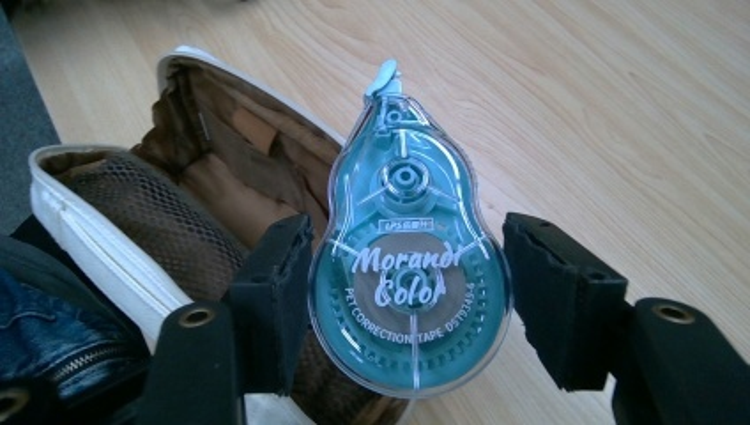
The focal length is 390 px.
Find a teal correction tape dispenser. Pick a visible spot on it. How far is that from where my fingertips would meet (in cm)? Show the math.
Where the fingertips would meet: pixel (404, 234), depth ≈ 11.2 cm
Teal correction tape dispenser: pixel (409, 284), depth ≈ 8.3 cm
Forward = object depth − fingertip depth = 8.3 − 11.2 = -2.9 cm
Right of the fingertips ≈ -0.1 cm
Down from the fingertips ≈ 0.9 cm
Total distance = √(forward² + right² + down²) = √((-2.9)² + (-0.1)² + 0.9²) = 3.0 cm
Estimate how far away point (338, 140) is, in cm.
16.3
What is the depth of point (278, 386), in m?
0.070
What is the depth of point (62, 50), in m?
0.328
